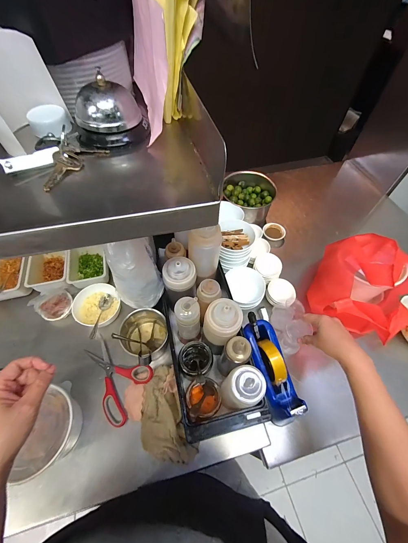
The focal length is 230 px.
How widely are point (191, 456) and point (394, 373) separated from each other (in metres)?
0.51

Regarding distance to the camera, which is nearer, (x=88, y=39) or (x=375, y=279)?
(x=88, y=39)

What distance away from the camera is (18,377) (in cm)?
30.9

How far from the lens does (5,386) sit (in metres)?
0.29

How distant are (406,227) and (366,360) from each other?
0.78 meters

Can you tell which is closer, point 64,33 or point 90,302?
point 64,33

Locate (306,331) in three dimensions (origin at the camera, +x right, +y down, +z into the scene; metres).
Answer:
(0.220, 0.131, 0.511)

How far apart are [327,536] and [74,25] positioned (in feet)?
5.25

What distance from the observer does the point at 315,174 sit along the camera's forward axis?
3.422 ft

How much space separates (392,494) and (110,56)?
0.62 m

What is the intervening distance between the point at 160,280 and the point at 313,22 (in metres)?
2.33

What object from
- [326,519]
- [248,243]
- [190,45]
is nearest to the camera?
[190,45]

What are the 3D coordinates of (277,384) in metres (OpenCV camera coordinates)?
(0.145, 0.223, 0.468)

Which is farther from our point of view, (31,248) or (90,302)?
(90,302)

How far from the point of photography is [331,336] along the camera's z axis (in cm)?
41.5

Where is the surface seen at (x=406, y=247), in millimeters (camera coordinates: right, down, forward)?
(760, -92, 890)

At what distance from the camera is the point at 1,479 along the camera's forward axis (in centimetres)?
26.1

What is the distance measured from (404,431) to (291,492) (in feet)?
3.59

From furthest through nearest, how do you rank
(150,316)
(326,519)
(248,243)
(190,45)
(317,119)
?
(317,119), (326,519), (248,243), (150,316), (190,45)

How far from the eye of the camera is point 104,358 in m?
0.51

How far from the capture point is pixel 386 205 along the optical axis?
0.93 meters

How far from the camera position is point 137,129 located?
26.2 centimetres

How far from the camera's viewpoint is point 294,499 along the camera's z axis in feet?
3.44
